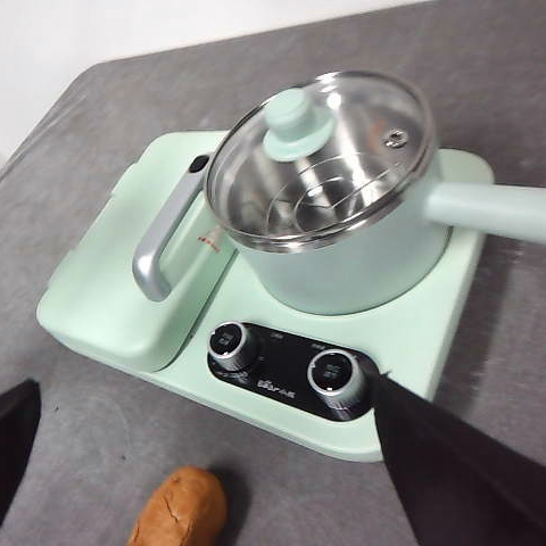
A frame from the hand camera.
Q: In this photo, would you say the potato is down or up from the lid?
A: Down.
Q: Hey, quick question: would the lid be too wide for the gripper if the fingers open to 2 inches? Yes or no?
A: Yes.
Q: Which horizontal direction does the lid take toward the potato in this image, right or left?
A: Left.
